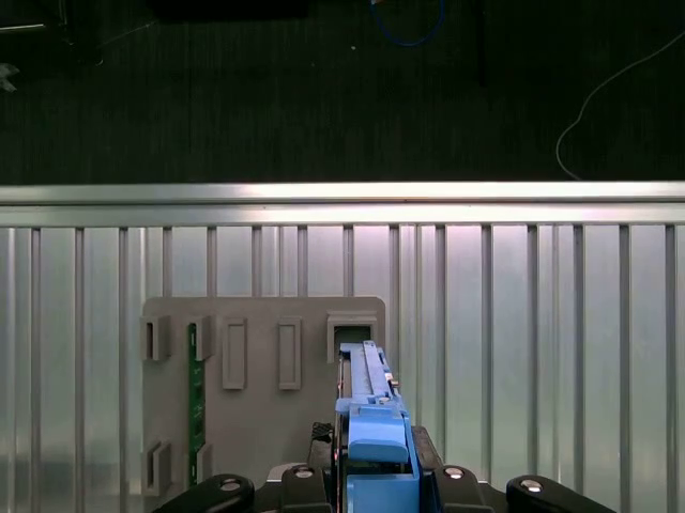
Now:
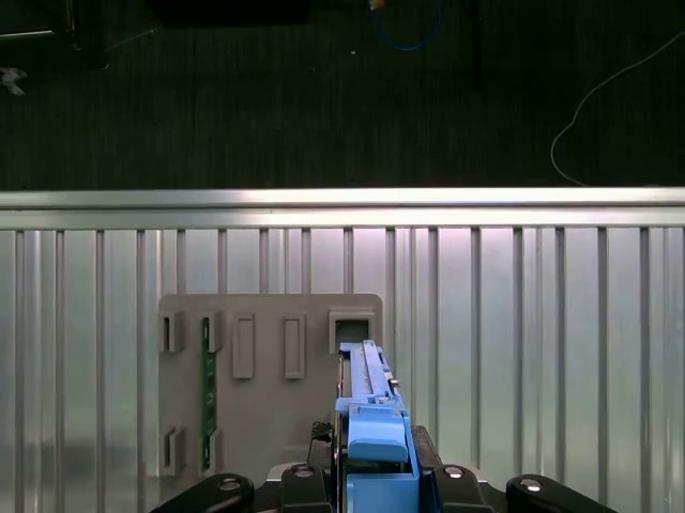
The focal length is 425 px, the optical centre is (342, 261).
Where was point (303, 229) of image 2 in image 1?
[299, 226]
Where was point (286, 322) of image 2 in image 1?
[280, 327]
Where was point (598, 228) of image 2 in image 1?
[620, 225]
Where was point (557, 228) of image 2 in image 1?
[575, 225]
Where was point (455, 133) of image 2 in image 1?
[458, 130]
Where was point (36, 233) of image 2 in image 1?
[10, 231]
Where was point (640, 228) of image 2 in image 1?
[665, 225]
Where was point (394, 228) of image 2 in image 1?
[398, 225]
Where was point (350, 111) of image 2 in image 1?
[350, 108]
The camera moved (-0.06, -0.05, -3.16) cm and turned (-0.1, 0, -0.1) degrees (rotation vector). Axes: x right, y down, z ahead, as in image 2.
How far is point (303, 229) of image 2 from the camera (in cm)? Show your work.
Same point in image 1: (299, 226)
Lens distortion: small
With the camera's turn undone = (299, 226) rotated by (0.1, 0, 0.1) degrees = (299, 225)
Shift in x = 299 - 303 = -4 px, too small to triangulate
Depth by eye ≈ 39.9 cm
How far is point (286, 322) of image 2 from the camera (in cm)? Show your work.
Same point in image 1: (280, 327)
Lens distortion: small
With the camera's turn undone = (280, 327) rotated by (0.1, 0, 0.1) degrees = (280, 326)
Shift in x = 280 - 286 = -6 px, too small to triangulate
Depth by eye ≈ 38.2 cm
